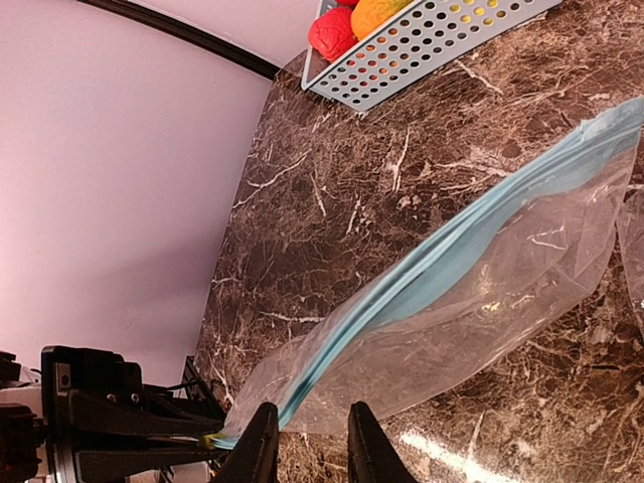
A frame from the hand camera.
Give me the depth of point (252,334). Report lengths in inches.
19.0 inches
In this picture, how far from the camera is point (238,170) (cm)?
77.1 centimeters
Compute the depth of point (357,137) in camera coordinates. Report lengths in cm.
39.9 centimeters
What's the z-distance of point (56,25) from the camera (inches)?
20.7 inches
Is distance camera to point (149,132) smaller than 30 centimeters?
nope
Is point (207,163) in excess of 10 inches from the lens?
yep
